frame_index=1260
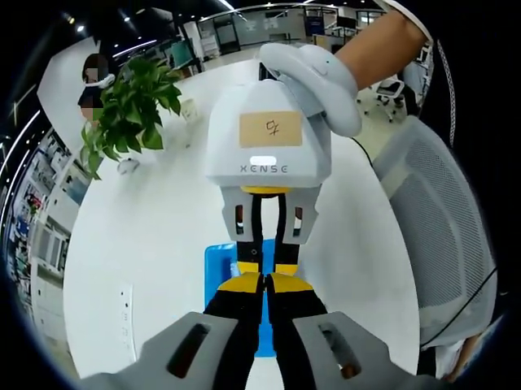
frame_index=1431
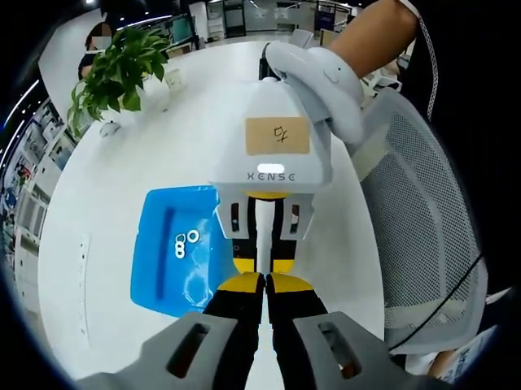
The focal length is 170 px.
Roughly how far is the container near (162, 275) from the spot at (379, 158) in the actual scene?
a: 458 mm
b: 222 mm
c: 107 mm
a: 458 mm
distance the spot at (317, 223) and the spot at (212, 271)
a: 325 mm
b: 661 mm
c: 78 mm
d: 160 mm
d: 160 mm
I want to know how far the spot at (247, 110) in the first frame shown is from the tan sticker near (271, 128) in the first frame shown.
14 mm.
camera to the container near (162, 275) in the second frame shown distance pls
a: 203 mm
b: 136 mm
a: 203 mm
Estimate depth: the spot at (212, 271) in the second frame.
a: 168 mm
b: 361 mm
a: 168 mm
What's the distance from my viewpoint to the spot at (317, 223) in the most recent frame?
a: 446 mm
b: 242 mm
b: 242 mm
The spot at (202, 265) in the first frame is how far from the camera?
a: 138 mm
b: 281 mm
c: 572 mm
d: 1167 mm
b: 281 mm
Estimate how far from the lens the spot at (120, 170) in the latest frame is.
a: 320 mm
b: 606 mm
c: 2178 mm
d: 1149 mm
a: 320 mm
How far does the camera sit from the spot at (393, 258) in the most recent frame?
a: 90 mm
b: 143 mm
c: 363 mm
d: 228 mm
d: 228 mm
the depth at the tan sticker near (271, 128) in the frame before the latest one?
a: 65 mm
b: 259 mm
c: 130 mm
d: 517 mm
a: 65 mm
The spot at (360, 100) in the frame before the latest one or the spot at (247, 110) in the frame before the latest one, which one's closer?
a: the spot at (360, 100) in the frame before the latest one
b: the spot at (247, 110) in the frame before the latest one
b: the spot at (247, 110) in the frame before the latest one
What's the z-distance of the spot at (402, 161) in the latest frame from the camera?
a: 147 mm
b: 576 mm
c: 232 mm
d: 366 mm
c: 232 mm
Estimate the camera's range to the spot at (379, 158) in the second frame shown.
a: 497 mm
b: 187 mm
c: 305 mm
c: 305 mm
